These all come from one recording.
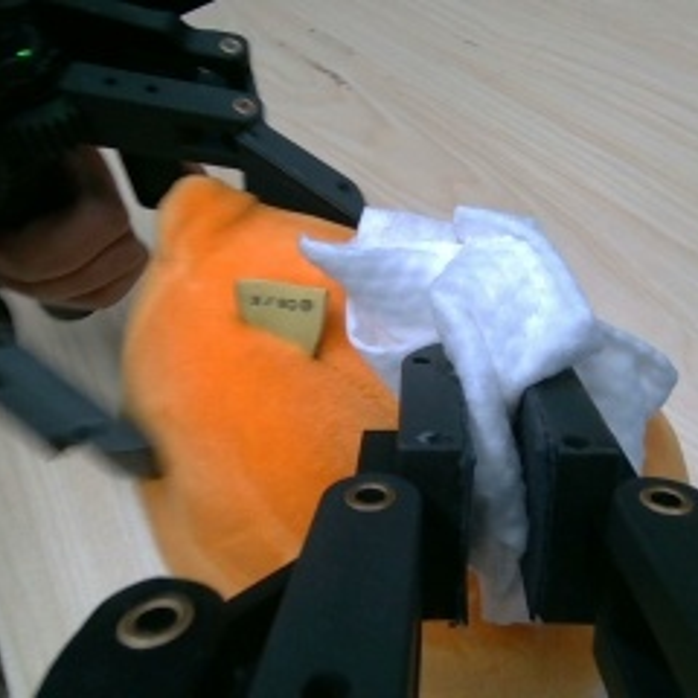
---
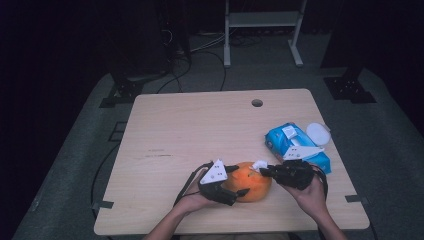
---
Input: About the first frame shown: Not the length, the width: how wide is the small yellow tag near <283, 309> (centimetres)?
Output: 1.0 cm wide.
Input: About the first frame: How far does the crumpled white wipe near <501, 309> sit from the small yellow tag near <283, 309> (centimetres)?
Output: Somewhere around 4.3 cm.
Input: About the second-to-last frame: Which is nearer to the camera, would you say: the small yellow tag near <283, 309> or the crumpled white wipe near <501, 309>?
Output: The crumpled white wipe, I think.
